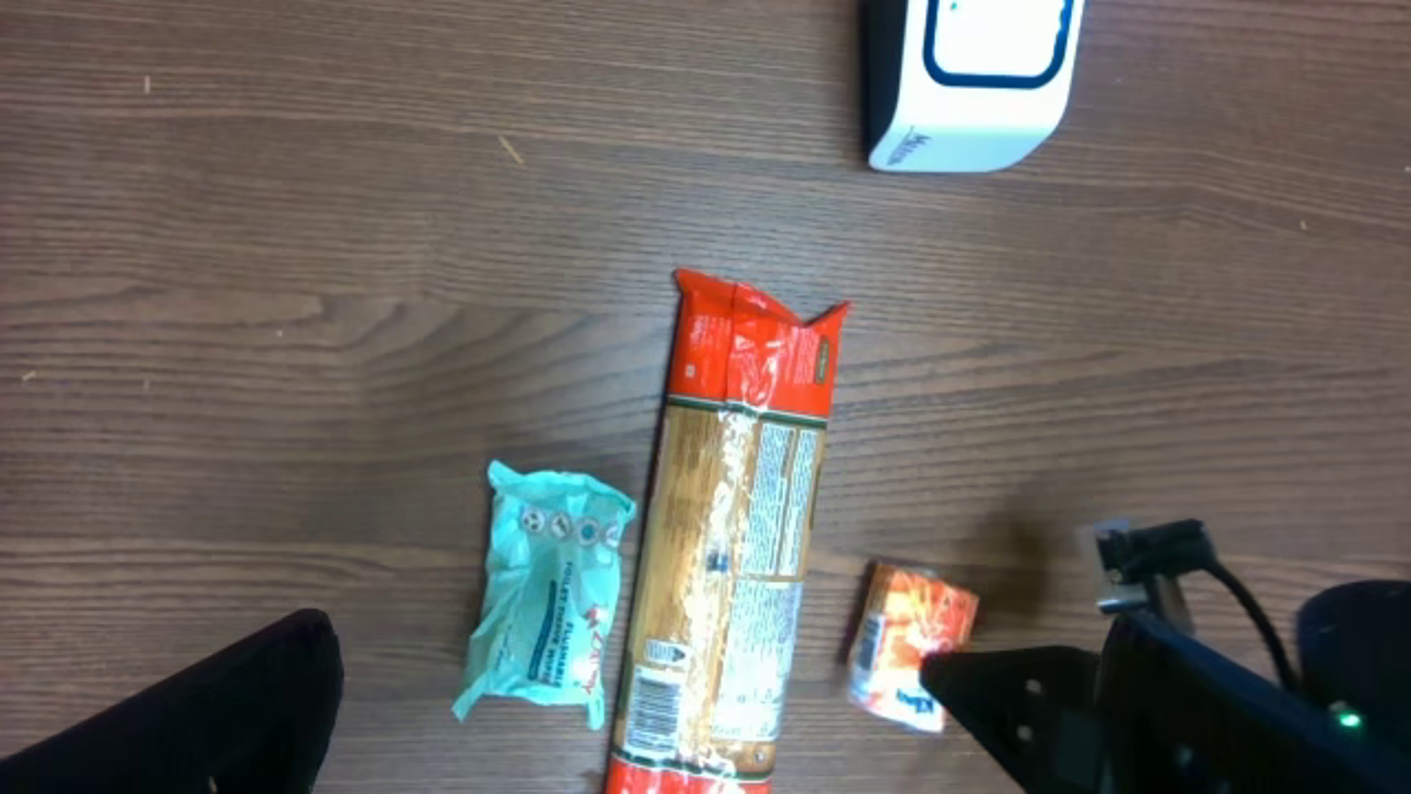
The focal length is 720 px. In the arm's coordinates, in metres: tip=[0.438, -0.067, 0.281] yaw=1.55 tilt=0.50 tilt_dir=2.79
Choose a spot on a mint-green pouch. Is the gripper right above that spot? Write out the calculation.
Mint-green pouch: pixel (561, 517)
Going straight down, the gripper lands at: (611, 473)
Error right in the image: about -0.026 m
Error up in the image: about -0.021 m
Image right, in the arm's axes = (cos(yaw), sin(yaw)) = (cos(1.55), sin(1.55)) = (0.021, 1.000)
Image up, in the arm's axes = (-sin(yaw), cos(yaw)) = (-1.000, 0.021)
Move = error right * image right + error up * image up = -0.026 * (0.021, 1.000) + (-0.021) * (-1.000, 0.021) = (0.020, -0.026) m
Target = tip + move = (0.438, -0.067) + (0.020, -0.026) = (0.458, -0.093) m
Length of the move = sqrt(0.020^2 + (-0.026)^2) = 0.033 m
Lined up (within 0.02 m)? 0.033 >= 0.02, so no
